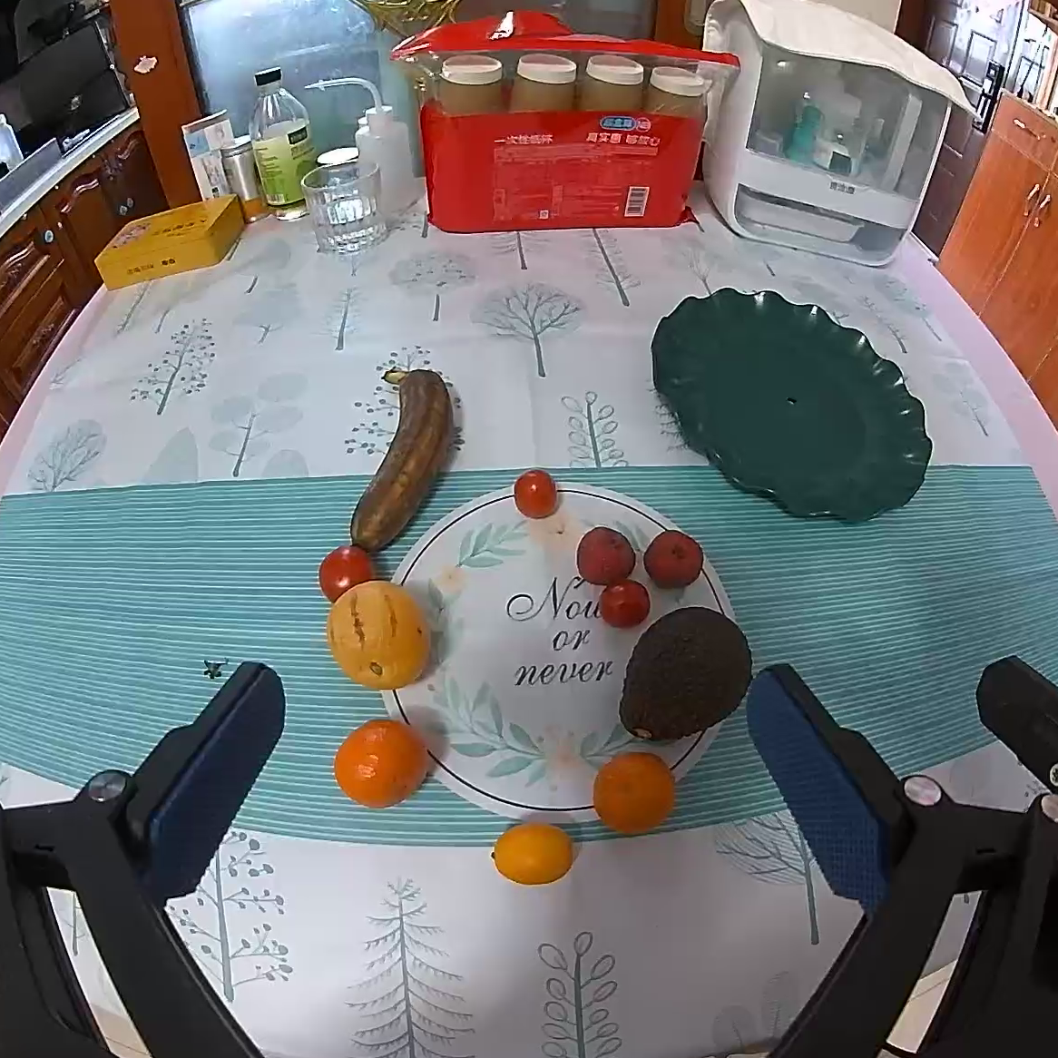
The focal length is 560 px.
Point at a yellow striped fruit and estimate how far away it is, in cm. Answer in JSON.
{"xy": [377, 634], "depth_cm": 25.3}
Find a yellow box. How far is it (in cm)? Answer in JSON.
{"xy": [173, 242], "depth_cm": 50.6}
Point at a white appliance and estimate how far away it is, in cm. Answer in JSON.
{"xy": [827, 142], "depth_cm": 43.2}
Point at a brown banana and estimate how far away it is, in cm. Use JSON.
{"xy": [411, 460], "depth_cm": 33.2}
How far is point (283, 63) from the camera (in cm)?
50.2
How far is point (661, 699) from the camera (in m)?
0.246
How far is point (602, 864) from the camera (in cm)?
23.6
